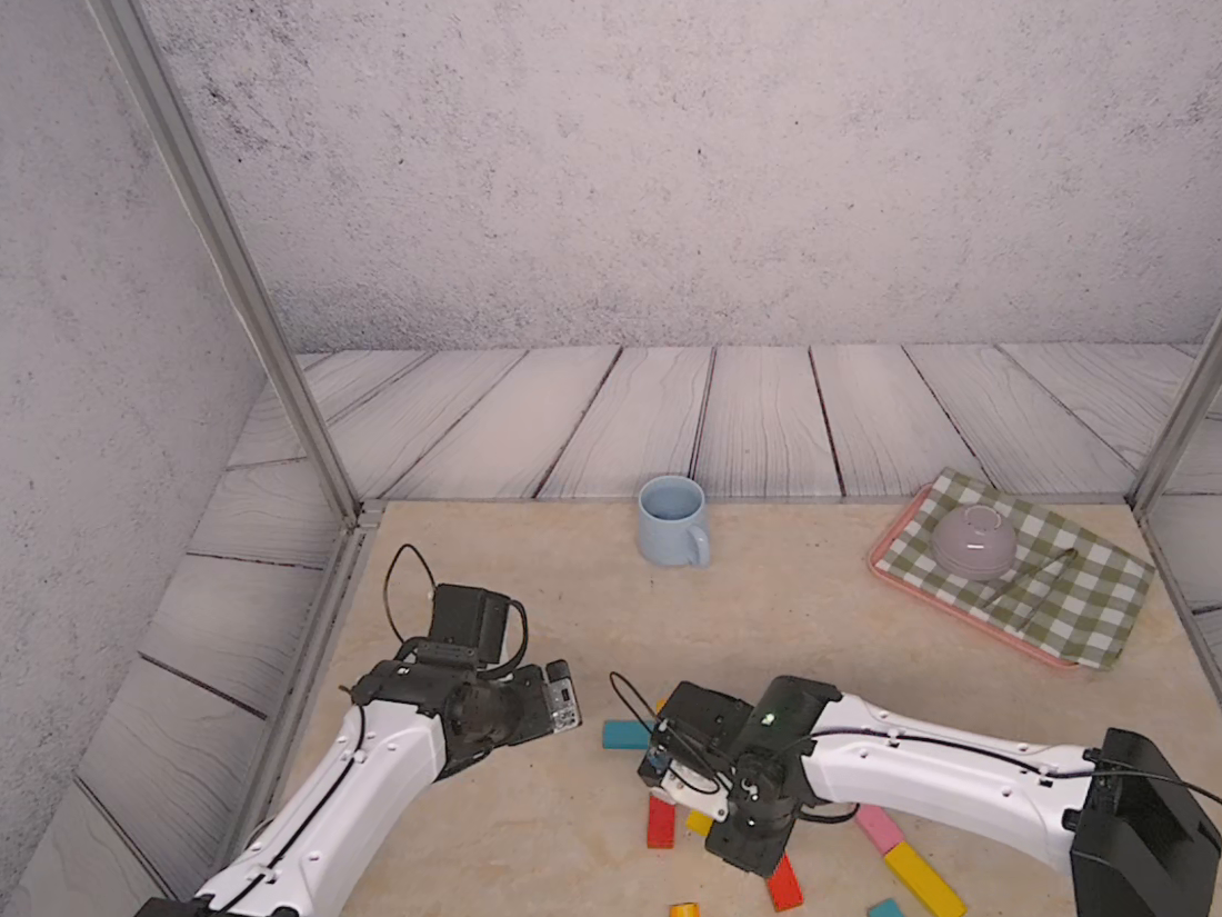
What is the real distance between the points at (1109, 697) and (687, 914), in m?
0.575
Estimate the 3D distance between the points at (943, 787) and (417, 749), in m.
0.344
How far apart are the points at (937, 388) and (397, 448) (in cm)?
76.1
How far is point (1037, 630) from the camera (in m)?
1.074
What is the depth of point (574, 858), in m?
0.897
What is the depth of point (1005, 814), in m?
0.496
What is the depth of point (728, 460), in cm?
122.4
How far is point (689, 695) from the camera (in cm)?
67.7
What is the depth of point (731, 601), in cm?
112.9
